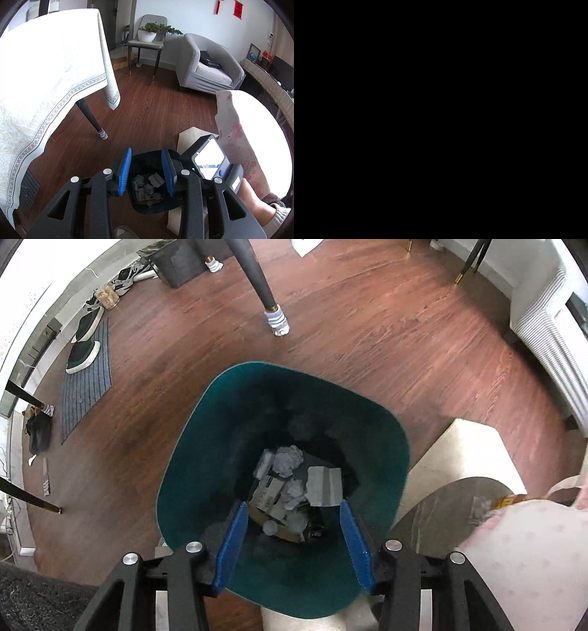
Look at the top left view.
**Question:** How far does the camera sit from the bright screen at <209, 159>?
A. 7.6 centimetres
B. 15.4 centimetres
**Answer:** B.

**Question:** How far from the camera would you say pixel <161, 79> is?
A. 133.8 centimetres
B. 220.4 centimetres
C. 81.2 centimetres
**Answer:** A.

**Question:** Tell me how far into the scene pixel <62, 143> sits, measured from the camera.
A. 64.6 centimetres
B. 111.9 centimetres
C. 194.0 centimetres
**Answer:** A.

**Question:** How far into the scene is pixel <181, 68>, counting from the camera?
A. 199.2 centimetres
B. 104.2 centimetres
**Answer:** B.

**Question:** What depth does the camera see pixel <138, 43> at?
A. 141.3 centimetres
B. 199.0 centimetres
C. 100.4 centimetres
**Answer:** C.

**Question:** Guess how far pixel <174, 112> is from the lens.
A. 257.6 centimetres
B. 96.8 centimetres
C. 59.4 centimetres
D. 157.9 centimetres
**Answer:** B.

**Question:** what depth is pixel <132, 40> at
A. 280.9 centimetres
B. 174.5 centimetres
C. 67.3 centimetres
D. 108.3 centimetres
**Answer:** D.

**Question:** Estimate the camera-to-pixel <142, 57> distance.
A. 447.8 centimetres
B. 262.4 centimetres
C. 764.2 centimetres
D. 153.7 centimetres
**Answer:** D.

